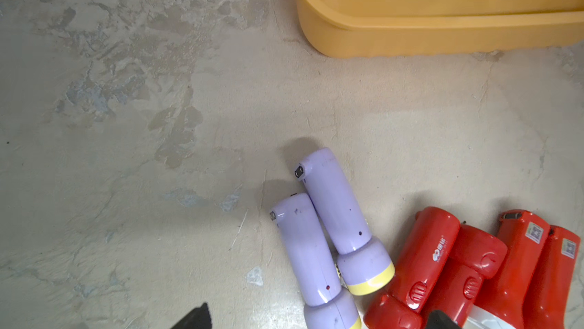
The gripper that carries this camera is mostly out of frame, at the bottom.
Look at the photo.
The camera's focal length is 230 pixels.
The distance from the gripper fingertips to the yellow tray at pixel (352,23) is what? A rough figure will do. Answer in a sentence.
Distance from the claw tips to the yellow tray is estimated at 17 centimetres.

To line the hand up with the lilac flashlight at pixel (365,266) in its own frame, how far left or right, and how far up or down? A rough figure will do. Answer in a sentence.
The in-plane displacement from the gripper axis to the lilac flashlight at pixel (365,266) amounts to 4 centimetres right and 5 centimetres down.

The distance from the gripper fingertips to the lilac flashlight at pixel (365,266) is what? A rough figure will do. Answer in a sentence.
Distance from the claw tips to the lilac flashlight at pixel (365,266) is estimated at 10 centimetres.

